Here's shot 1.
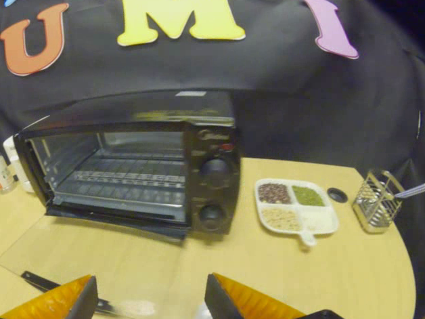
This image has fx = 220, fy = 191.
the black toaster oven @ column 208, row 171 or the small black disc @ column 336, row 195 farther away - the small black disc
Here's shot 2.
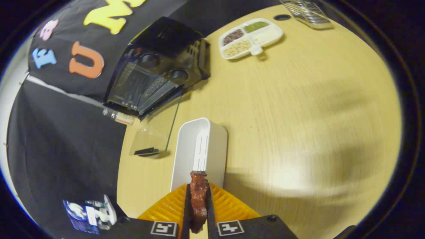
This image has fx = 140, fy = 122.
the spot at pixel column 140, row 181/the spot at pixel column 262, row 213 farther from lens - the spot at pixel column 140, row 181
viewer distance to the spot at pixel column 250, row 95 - 23 cm
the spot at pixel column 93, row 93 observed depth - 75 cm
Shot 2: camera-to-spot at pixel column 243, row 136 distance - 20 cm
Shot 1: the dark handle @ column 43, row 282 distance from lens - 17 cm
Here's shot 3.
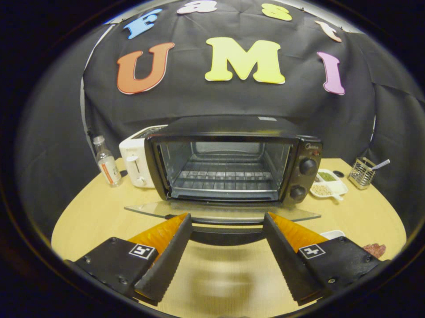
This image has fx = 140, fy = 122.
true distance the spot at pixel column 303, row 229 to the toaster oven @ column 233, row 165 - 35 cm
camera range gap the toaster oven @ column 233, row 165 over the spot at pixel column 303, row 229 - 34 cm
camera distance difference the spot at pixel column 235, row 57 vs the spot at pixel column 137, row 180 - 9 cm
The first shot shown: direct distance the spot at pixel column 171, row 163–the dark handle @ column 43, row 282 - 35 cm
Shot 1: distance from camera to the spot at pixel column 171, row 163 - 45 cm
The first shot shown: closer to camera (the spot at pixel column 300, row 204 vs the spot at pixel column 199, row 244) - the spot at pixel column 199, row 244
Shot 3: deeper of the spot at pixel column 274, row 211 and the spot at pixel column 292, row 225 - the spot at pixel column 274, row 211
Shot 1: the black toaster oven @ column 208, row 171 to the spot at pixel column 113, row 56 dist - 55 cm
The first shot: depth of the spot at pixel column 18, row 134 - 24 cm
